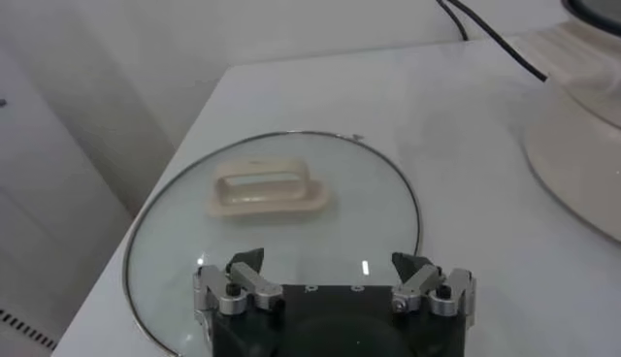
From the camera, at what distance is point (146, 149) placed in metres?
0.766

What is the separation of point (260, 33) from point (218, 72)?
118mm

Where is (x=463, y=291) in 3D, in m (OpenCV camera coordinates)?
(0.071, 0.052, 0.149)

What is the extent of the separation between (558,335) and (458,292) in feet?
0.411

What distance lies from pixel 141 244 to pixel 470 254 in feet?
0.996

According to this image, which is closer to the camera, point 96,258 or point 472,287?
point 472,287

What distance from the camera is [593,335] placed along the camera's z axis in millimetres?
208

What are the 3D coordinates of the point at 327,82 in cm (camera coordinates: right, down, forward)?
(2.5, -15.8, 52.2)

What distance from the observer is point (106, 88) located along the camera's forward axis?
66.2 centimetres

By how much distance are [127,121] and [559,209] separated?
78.5cm

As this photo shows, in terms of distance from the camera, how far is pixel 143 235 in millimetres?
322

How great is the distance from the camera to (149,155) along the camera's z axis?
77.7cm

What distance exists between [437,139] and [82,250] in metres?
0.635

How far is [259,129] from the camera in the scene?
1.459ft

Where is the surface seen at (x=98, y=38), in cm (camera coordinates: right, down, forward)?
(-40.2, -26.6, 59.4)

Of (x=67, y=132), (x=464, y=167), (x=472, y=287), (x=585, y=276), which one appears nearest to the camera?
(x=472, y=287)

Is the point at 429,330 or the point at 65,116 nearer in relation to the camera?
the point at 429,330

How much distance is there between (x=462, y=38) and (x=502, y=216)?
428 mm

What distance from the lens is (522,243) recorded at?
265 millimetres

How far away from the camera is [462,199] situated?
308mm

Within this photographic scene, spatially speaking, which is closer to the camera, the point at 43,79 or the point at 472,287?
the point at 472,287

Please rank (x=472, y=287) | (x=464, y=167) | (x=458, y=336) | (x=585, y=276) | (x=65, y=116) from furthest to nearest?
(x=65, y=116) > (x=464, y=167) > (x=585, y=276) > (x=472, y=287) > (x=458, y=336)

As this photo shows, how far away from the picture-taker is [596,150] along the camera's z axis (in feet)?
0.795
